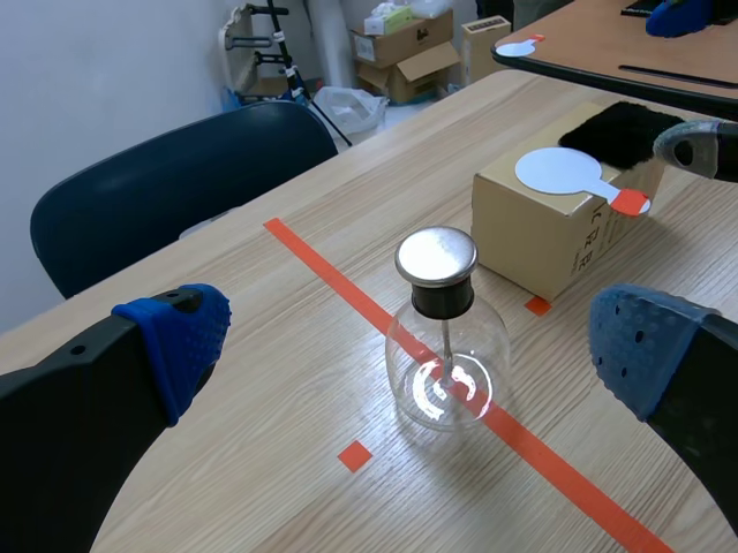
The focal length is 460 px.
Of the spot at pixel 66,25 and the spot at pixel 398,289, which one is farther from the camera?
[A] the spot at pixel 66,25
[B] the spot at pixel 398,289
A

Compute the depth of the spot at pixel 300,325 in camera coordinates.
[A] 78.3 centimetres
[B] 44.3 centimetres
B

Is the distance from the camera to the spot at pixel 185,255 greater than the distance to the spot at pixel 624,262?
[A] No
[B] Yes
B

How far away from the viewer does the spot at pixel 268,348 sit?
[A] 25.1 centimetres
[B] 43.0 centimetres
B

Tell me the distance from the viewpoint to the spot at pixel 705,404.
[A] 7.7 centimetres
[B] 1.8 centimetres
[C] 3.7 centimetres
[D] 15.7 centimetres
A

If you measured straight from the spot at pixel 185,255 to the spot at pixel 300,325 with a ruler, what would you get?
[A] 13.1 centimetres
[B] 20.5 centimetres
B

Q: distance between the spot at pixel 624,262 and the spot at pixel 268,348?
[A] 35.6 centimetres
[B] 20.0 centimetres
A

